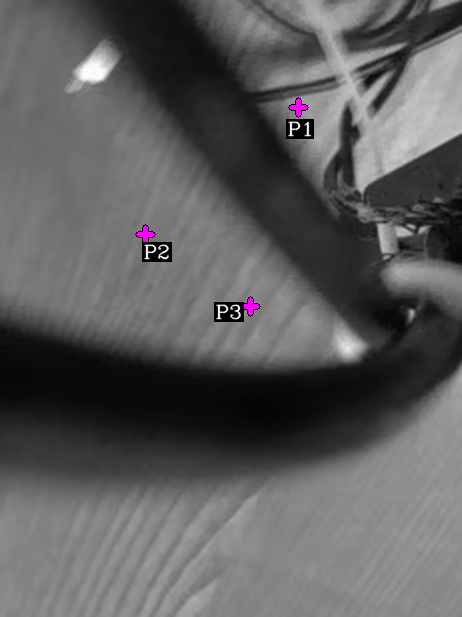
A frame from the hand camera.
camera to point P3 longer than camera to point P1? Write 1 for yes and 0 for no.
1
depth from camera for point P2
Maybe 325 mm.
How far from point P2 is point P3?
About 64 mm, straight-line.
